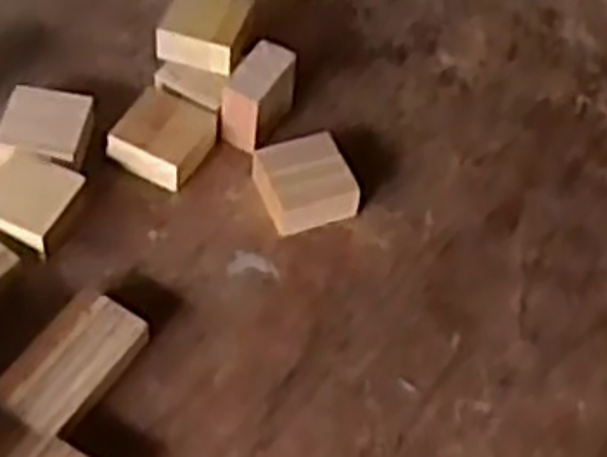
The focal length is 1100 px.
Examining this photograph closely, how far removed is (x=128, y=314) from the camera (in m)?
0.728

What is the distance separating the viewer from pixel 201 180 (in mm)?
824

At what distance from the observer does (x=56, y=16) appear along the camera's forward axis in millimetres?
896

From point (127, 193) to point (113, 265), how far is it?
2.49 inches

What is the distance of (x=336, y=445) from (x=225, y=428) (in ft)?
0.236

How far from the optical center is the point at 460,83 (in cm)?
90.4

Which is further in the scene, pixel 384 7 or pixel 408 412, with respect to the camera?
pixel 384 7

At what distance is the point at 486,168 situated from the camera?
85.2cm

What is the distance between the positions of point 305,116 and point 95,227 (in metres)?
0.192

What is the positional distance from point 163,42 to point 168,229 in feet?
0.498

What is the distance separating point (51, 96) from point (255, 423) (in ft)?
0.972

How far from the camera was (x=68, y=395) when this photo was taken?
688 mm

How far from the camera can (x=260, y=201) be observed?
2.682 feet

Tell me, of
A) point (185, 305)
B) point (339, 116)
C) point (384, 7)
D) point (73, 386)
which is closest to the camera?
point (73, 386)

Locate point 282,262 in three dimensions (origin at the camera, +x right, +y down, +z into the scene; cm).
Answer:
(-1.5, 2.4, 79.5)

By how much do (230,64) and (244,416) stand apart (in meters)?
0.276

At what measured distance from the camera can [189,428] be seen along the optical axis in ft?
2.321

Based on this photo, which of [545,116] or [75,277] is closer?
[75,277]

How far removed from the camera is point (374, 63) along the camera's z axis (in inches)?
36.03

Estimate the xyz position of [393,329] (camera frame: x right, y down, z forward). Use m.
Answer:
(0.062, 0.070, 0.762)

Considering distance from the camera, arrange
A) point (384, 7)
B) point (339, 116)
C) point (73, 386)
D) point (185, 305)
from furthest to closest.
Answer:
point (384, 7), point (339, 116), point (185, 305), point (73, 386)

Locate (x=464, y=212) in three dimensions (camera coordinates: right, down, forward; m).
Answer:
(0.120, -0.012, 0.827)
